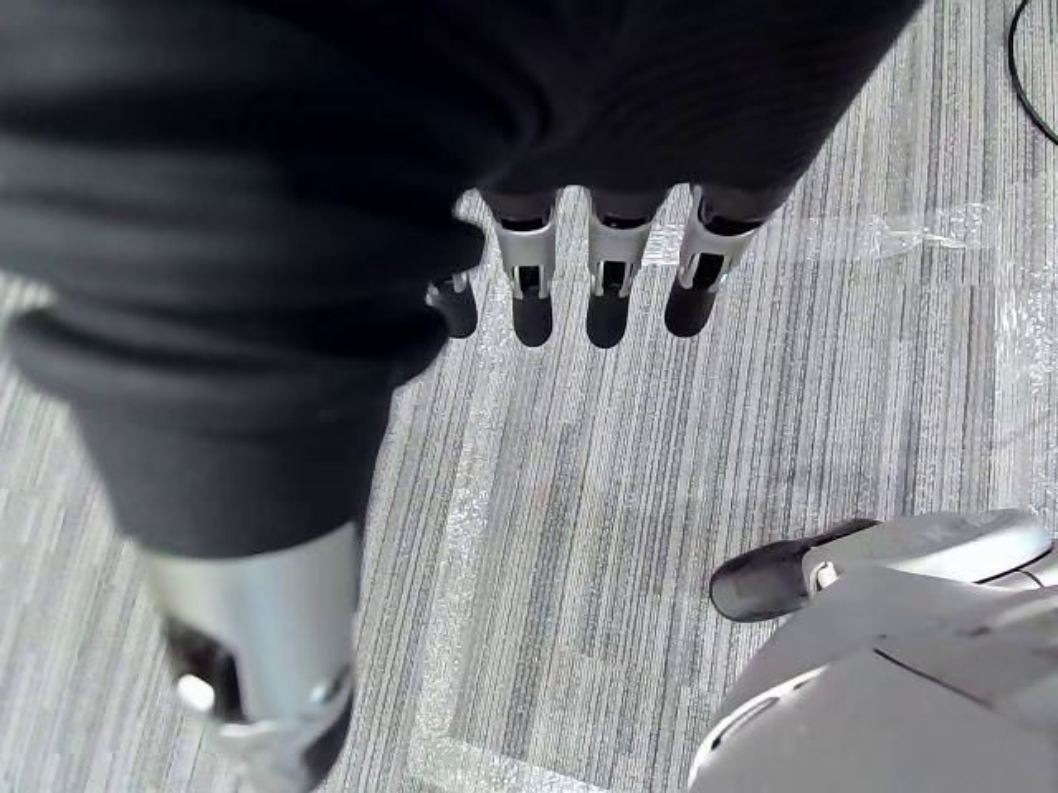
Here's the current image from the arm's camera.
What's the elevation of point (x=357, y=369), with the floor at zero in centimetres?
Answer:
54.3 centimeters.
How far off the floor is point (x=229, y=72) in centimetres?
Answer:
56.5 centimeters.
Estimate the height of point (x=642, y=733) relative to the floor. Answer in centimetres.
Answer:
0.0 centimeters.
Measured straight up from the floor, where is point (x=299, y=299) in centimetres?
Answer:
55.0 centimeters.
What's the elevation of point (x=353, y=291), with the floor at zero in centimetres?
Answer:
54.7 centimeters.
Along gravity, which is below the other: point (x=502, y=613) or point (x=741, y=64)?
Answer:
Point (x=502, y=613).
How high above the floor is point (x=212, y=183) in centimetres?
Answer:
56.1 centimeters.
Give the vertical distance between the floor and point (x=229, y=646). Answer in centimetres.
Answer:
53.7 centimeters.
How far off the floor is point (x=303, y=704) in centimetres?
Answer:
52.7 centimeters.
